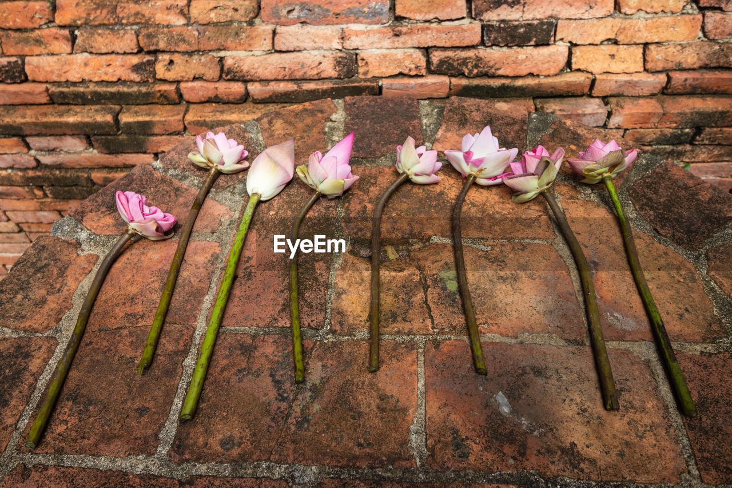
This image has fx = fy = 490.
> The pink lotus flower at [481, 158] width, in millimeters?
Probably around 90 millimeters.
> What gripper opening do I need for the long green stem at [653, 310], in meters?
It's about 0.011 meters across.
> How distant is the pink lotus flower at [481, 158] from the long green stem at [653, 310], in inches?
Around 10.7 inches, point to point.
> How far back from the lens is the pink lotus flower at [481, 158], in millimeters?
It's 643 millimeters away.
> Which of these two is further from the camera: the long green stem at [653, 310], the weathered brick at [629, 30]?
My answer is the weathered brick.
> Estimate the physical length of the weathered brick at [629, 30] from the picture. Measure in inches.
10.4 inches end to end.
